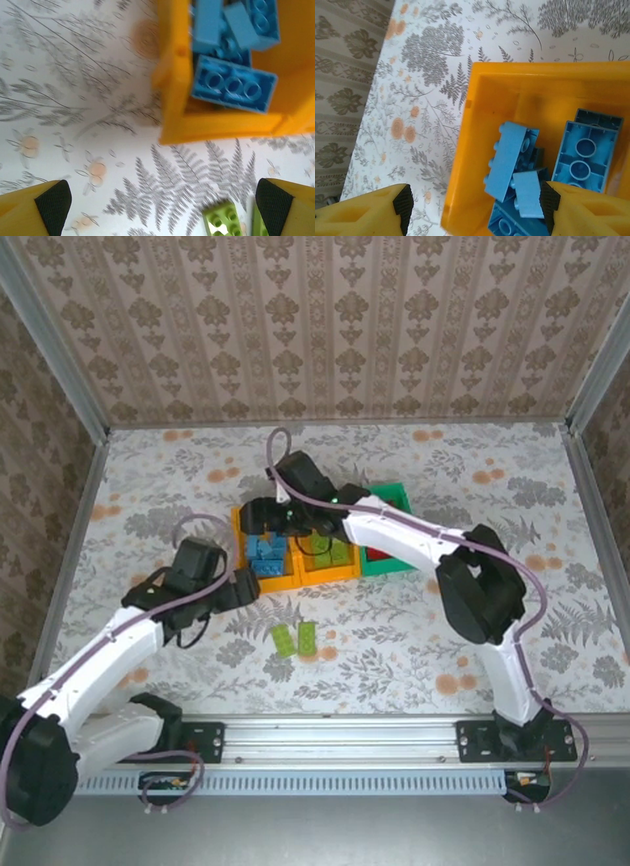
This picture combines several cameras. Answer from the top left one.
Which way is the lime green plastic bricks at 224,219 from the hand, and how far along each of the hand's axes? A rough figure will do.

Right by 0.06 metres, then down by 0.09 metres, then forward by 0.05 metres.

